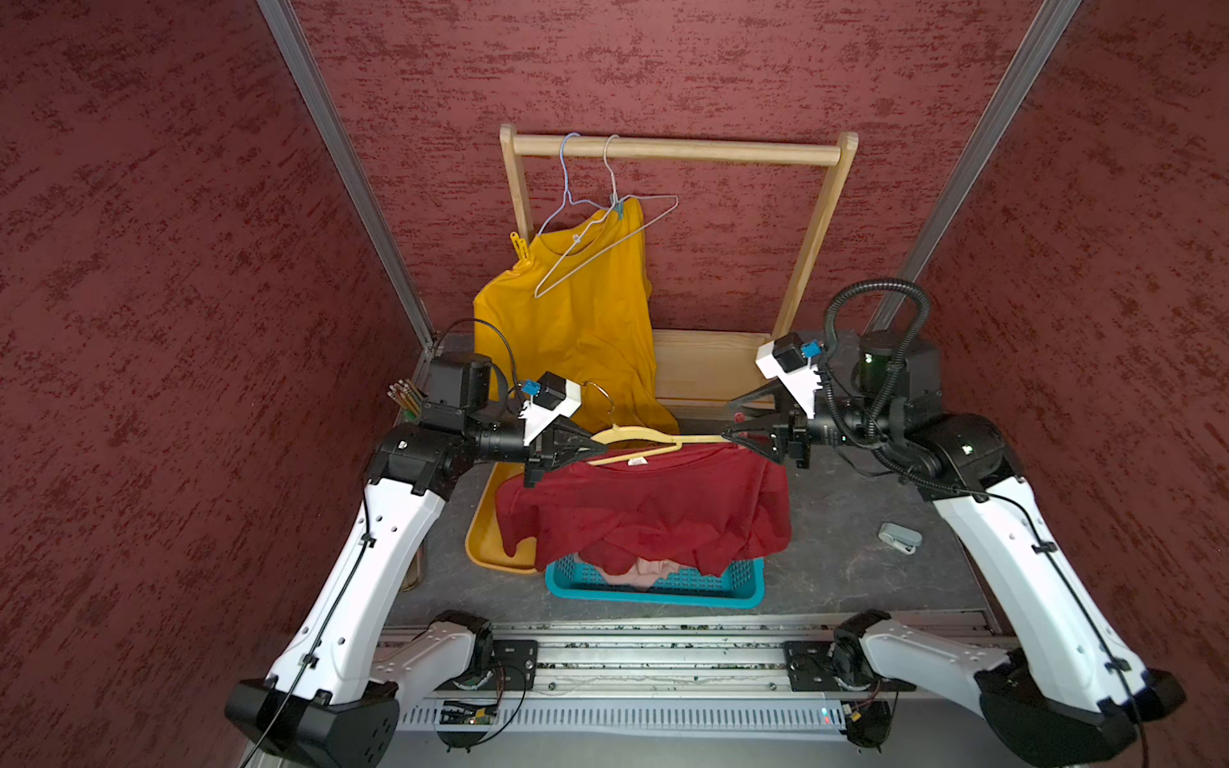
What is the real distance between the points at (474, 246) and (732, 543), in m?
0.82
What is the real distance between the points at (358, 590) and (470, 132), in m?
0.79
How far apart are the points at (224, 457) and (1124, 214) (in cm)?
128.2
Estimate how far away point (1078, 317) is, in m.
0.70
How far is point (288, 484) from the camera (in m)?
0.76
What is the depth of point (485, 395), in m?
0.54
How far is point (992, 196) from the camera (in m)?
0.86
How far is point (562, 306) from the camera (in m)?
0.89
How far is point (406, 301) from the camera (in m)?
1.14
